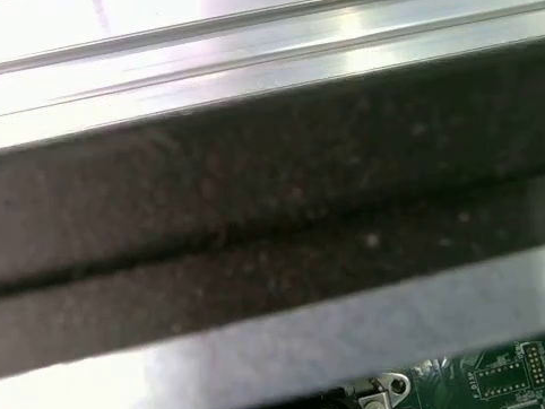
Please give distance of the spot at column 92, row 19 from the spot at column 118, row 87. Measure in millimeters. 36
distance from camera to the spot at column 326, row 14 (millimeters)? 213
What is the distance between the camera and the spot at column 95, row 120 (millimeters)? 201
